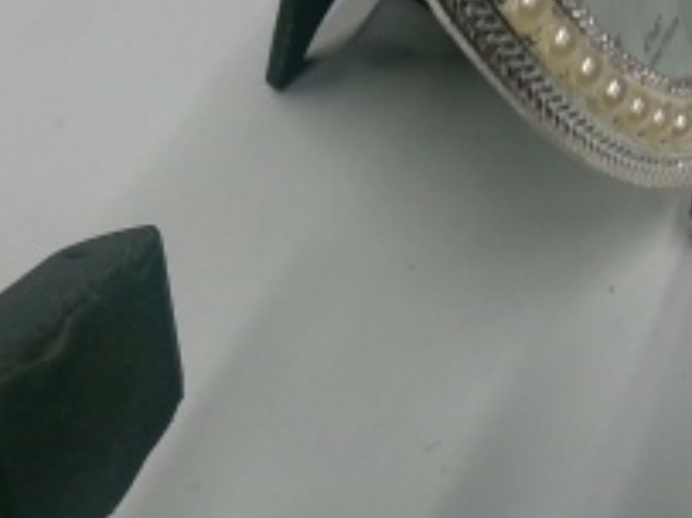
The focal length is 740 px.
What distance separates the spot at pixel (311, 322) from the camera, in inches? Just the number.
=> 6.5
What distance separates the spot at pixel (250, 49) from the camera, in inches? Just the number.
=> 8.8
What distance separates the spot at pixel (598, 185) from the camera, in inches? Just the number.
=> 6.4
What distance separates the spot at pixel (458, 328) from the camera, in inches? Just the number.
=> 6.1
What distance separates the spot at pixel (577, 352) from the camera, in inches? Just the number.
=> 5.6
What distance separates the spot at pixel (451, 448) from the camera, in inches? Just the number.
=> 5.5
